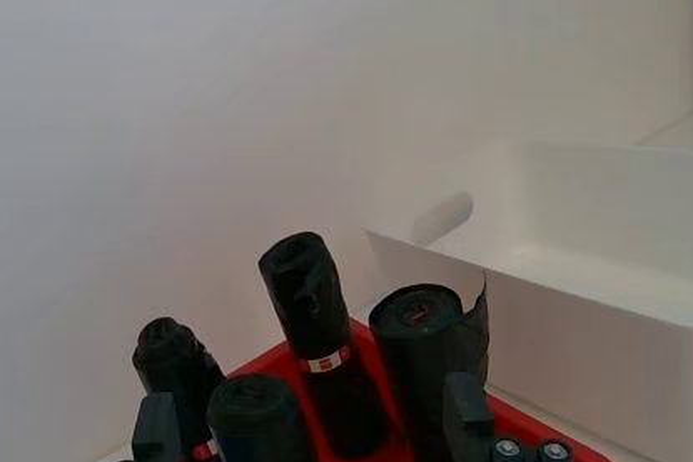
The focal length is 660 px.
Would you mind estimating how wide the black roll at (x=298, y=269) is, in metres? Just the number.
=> 0.037
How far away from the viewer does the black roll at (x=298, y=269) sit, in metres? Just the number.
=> 0.393
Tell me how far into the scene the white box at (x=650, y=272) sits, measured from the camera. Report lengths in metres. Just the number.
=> 0.538
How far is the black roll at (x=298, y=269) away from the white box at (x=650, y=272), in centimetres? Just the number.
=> 32.8
